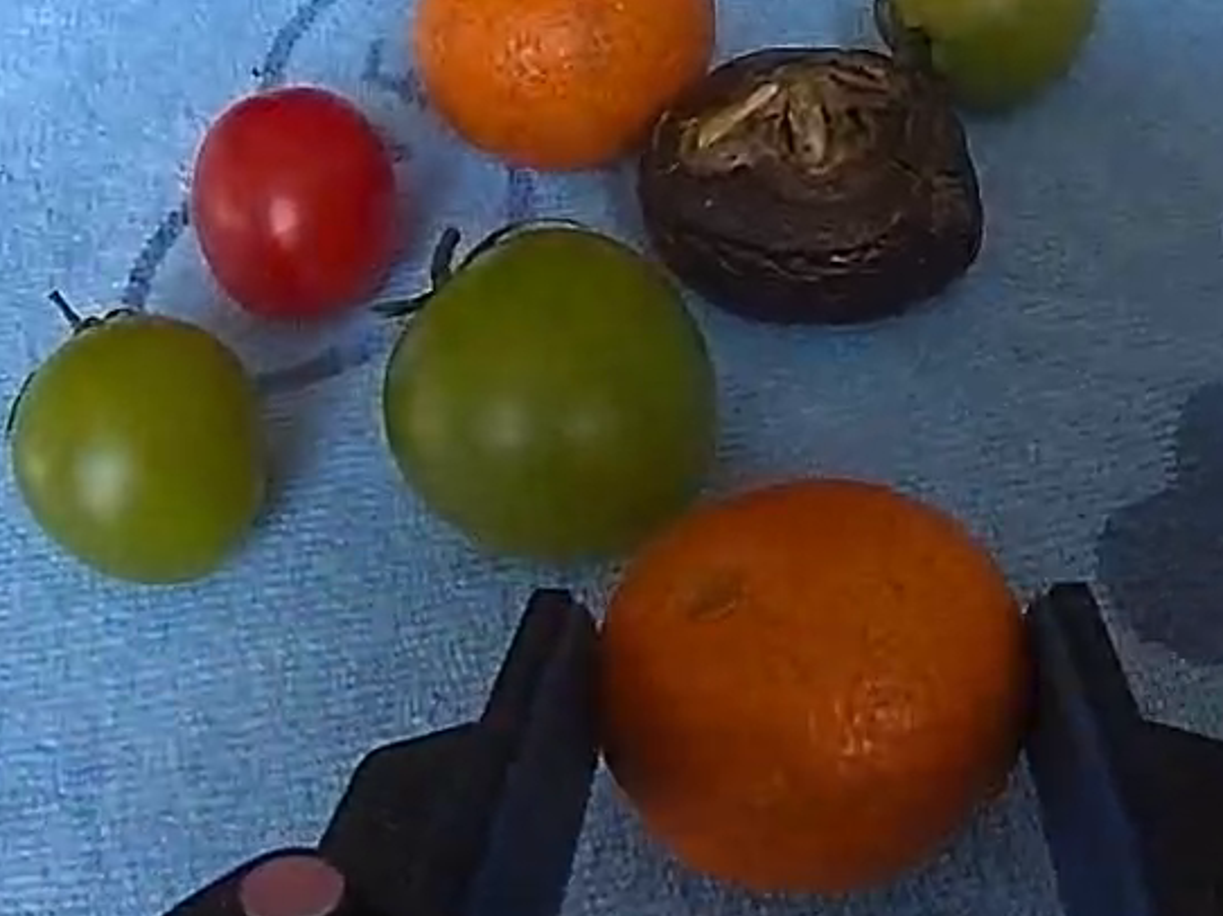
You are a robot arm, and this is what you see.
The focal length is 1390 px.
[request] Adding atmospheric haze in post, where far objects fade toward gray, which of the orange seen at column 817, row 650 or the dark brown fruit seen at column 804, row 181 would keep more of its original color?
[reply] the orange
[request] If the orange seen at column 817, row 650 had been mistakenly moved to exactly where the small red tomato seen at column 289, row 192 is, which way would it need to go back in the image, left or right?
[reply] right
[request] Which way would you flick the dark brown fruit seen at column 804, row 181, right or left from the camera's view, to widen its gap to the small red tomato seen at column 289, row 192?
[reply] right
